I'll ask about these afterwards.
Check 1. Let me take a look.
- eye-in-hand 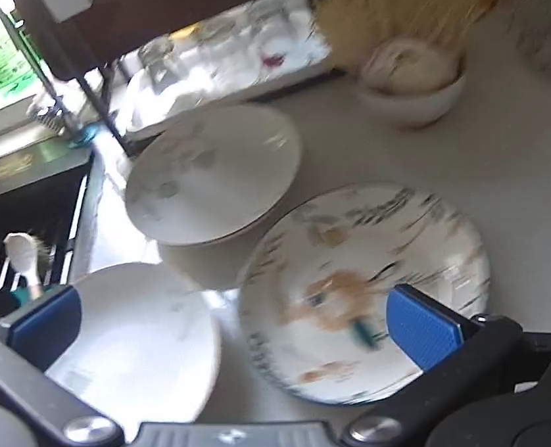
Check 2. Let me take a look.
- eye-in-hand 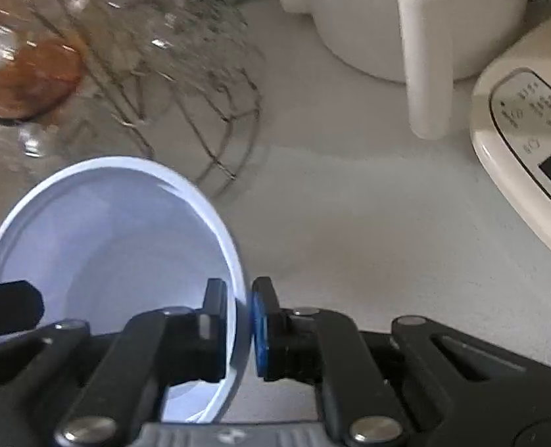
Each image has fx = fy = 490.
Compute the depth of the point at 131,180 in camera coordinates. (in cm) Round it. 17 cm
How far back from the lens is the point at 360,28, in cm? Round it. 28 cm
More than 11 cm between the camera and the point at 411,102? Yes
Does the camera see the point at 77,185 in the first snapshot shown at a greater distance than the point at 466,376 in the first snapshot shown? Yes
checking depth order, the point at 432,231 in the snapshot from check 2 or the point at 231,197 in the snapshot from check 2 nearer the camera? The point at 432,231 in the snapshot from check 2
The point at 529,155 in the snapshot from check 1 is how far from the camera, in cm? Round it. 40 cm
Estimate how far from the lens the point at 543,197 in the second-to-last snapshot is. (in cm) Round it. 37 cm
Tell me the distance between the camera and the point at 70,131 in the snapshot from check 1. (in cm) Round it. 62 cm
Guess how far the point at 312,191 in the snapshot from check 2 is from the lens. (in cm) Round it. 30 cm
